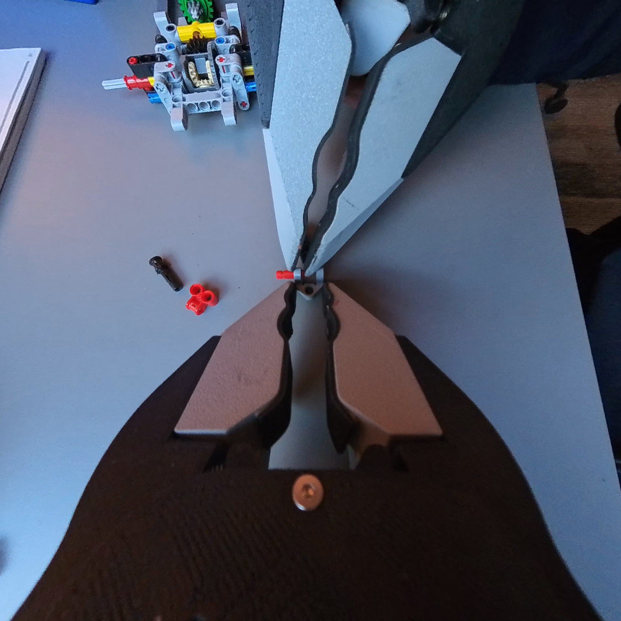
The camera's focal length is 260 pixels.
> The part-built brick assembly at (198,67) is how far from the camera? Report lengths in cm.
Depth: 17.4 cm.
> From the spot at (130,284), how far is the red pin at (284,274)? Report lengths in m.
It's about 0.095 m.
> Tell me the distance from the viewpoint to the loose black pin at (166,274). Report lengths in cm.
I'd estimate 15.3 cm.
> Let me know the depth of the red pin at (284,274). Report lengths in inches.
That's 5.8 in.
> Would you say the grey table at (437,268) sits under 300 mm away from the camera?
yes
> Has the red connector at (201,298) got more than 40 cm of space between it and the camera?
no
